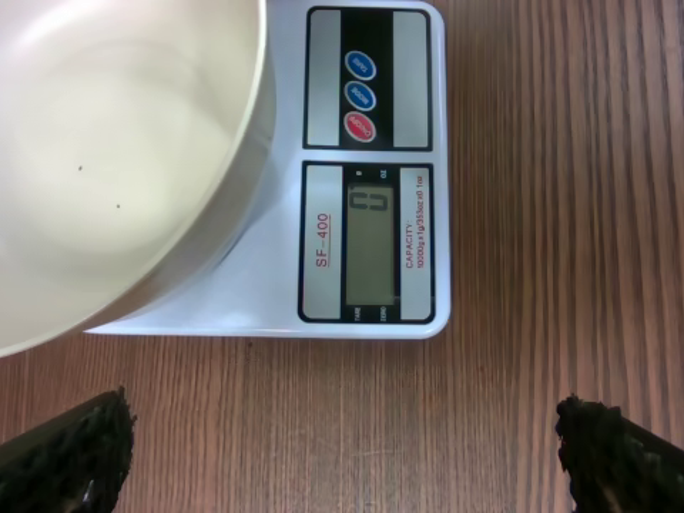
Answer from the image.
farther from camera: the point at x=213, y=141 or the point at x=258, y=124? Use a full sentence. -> Comparing how far the point at x=213, y=141 and the point at x=258, y=124 are from the camera, the farther is the point at x=213, y=141.
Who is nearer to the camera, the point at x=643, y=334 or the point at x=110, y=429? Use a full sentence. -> Comparing the point at x=643, y=334 and the point at x=110, y=429, the smaller distance from the camera belongs to the point at x=110, y=429.
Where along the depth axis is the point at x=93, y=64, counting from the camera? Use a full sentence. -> The camera sees the point at x=93, y=64 at a depth of 21.0 centimeters.
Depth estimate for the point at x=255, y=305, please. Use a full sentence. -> The point at x=255, y=305 is at a depth of 19.1 centimeters.
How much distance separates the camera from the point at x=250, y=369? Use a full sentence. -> The camera sees the point at x=250, y=369 at a depth of 21.0 centimeters.
